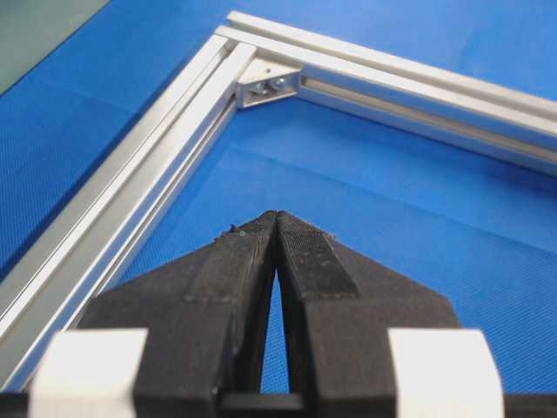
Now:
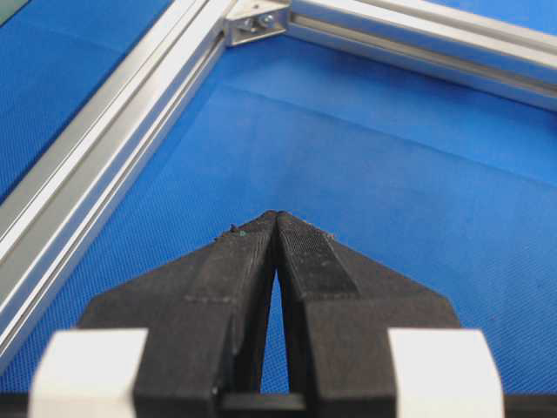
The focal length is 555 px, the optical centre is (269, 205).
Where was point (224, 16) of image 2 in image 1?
[237, 79]
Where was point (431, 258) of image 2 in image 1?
hidden
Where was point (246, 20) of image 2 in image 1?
[258, 83]
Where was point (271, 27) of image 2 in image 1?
[283, 90]
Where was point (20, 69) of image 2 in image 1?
[35, 125]
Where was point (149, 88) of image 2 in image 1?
[162, 150]
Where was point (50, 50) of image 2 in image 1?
[65, 108]
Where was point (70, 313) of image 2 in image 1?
hidden
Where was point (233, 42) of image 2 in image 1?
[245, 104]
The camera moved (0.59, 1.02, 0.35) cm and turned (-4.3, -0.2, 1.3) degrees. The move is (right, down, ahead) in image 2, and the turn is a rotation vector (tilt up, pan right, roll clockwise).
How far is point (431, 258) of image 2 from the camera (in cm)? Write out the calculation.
Same point in image 1: hidden, so can't triangulate
Depth ≈ 25.0 cm
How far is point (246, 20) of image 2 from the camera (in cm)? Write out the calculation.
Same point in image 1: (258, 83)
Lens distortion: small
Corrected for the turn = (258, 83) rotated by (4.3, 0.2, -1.3) degrees = (256, 39)
Disparity in y = 39 - 20 = 19 px
Pixels from centre = 39 - 205 = -166 px
Depth = (focal length * move down - pixels from centre * move ahead) / disparity = (555 * 1.02 - (-166) * 0.35) / 19 = (566.1 - (-58.1)) / 19 = 624.2 / 19 = 32.9 cm
